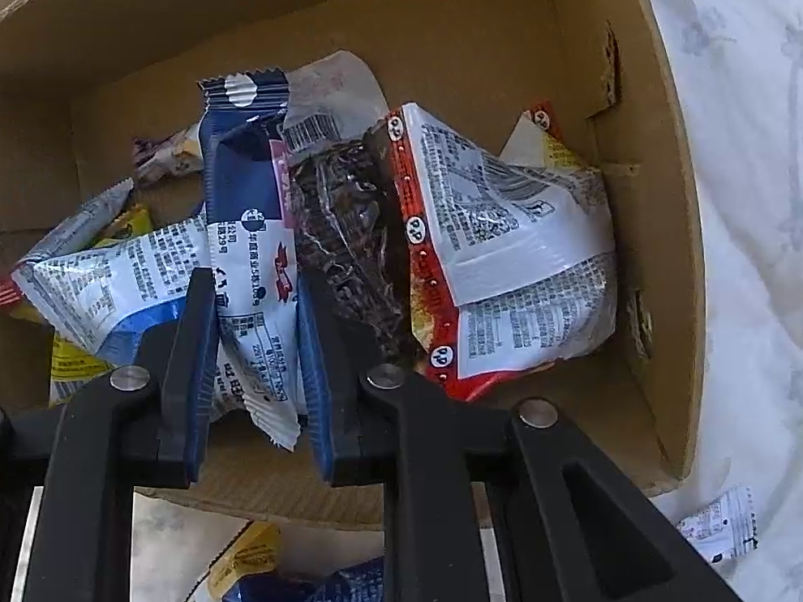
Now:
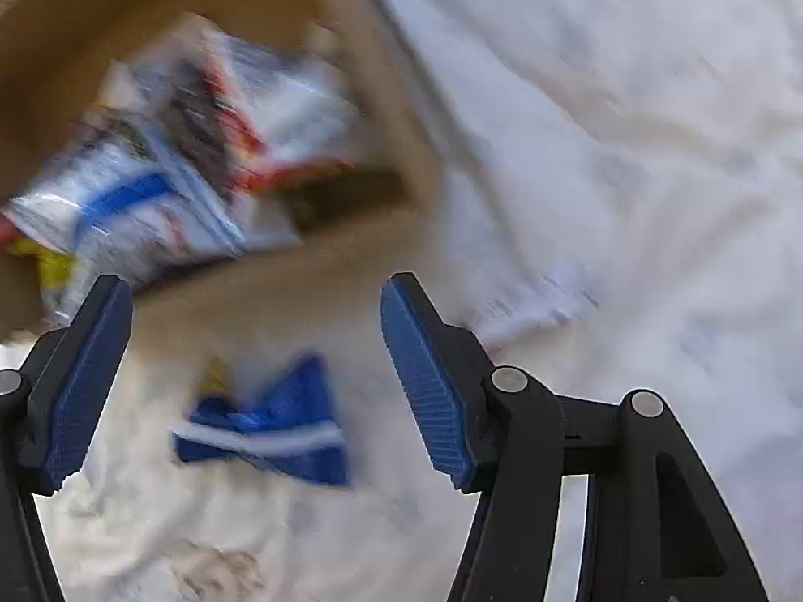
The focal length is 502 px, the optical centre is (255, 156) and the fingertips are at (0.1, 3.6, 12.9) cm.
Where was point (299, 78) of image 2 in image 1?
[534, 214]
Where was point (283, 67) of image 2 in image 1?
[499, 186]
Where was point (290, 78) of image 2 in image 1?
[520, 212]
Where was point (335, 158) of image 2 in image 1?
[559, 357]
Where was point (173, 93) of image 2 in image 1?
[299, 160]
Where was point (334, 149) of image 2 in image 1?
[565, 346]
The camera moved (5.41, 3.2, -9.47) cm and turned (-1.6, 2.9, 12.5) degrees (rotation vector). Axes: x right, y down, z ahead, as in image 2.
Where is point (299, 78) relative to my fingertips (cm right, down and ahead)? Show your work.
Same point in image 1: (534, 214)
Lens distortion: too large to triangulate
Depth by eye: about 22.1 cm
Right of the camera = (x - centre x) * depth / focal length = (299 - 255) * 22.1 / 502 = 1.9 cm
Down from the camera = (y - centre y) * depth / focal length = (78 - 156) * 22.1 / 502 = -3.4 cm
From the fingertips = (right, down, depth) - fingertips = (1.9, -3.4, 22.1) - (0.1, 3.6, 12.9) = (1.8, -7.0, 9.2) cm
Between the fingers? no
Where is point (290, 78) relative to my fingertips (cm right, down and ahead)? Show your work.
Same point in image 1: (520, 212)
Lens distortion: too large to triangulate
Depth by eye: about 22.1 cm
Right of the camera = (x - centre x) * depth / focal length = (290 - 255) * 22.1 / 502 = 1.5 cm
Down from the camera = (y - centre y) * depth / focal length = (78 - 156) * 22.1 / 502 = -3.4 cm
From the fingertips = (right, down, depth) - fingertips = (1.5, -3.4, 22.1) - (0.1, 3.6, 12.9) = (1.4, -7.0, 9.2) cm
Between the fingers? no
